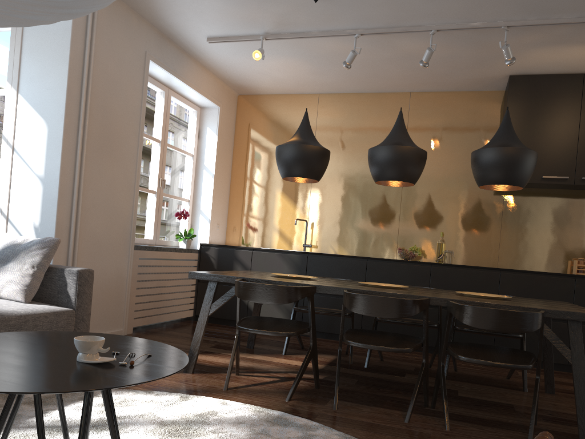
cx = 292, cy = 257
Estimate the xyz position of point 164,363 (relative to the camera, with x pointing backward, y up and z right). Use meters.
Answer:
(-1.62, -0.34, -0.41)

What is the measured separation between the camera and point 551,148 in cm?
483

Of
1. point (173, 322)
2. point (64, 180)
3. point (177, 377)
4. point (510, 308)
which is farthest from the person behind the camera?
point (173, 322)

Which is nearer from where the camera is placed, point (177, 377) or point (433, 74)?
point (177, 377)

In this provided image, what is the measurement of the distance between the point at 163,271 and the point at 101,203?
114cm

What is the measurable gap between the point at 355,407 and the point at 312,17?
10.1 ft

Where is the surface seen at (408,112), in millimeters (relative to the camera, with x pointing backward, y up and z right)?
(-5711, 1634, 1308)

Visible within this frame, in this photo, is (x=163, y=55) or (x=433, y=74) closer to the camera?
(x=163, y=55)

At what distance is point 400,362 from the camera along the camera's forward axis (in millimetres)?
4387

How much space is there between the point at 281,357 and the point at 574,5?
3394 millimetres

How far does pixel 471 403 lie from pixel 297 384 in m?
1.16

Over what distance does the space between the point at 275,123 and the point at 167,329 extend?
9.28 feet

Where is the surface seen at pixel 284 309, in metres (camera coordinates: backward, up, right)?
(-5.38, -0.55, -0.09)

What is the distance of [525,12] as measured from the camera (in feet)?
12.3

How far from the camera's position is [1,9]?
1390 millimetres

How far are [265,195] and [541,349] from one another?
4074 millimetres

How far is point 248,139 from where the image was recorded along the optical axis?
248 inches

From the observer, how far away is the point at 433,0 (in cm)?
369

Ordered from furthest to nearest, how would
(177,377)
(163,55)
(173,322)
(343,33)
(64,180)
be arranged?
(173,322)
(163,55)
(343,33)
(64,180)
(177,377)

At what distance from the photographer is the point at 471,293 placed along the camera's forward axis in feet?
11.5

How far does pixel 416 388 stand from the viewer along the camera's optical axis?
9.36 ft

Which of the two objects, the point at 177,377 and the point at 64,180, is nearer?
the point at 177,377

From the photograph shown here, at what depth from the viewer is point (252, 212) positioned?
6268 millimetres
